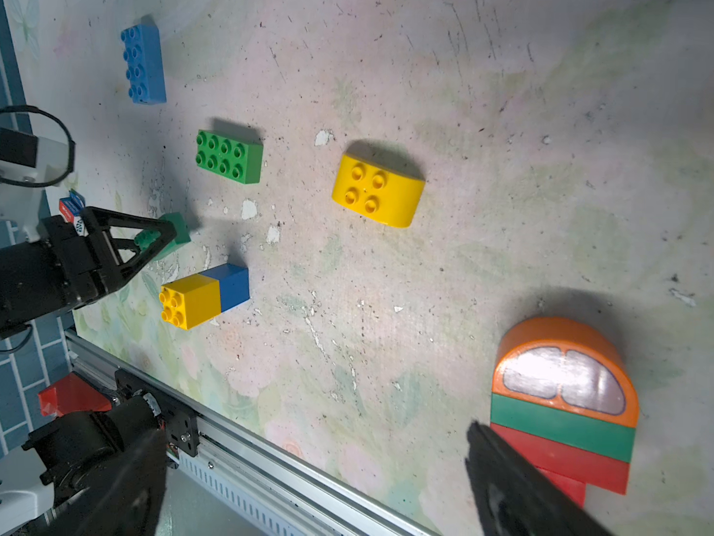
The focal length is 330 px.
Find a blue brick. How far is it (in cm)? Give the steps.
Location: (141, 36)
Edge pixels: (127, 66), (162, 62)
Size in pixels = sqrt((162 - 127)^2 + (66 - 62)^2) = 35 px
Actual size: about 3.7 cm
Depth = focal length * actual size / size in pixels = 330 * 3.7 / 35 = 34.9 cm
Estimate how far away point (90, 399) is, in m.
0.59
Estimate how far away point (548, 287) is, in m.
0.20
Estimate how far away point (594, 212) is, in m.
0.18
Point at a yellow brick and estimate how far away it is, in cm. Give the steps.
Location: (380, 194)
Edge pixels: (336, 179), (416, 206)
Size in pixels = sqrt((416 - 336)^2 + (206 - 179)^2) = 84 px
Actual size: about 5.8 cm
Depth = focal length * actual size / size in pixels = 330 * 5.8 / 84 = 22.8 cm
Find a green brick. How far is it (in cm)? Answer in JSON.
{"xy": [594, 435], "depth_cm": 17.3}
